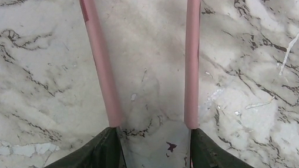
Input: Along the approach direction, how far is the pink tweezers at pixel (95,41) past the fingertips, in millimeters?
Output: 38 mm
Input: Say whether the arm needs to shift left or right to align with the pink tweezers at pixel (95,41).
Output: Left
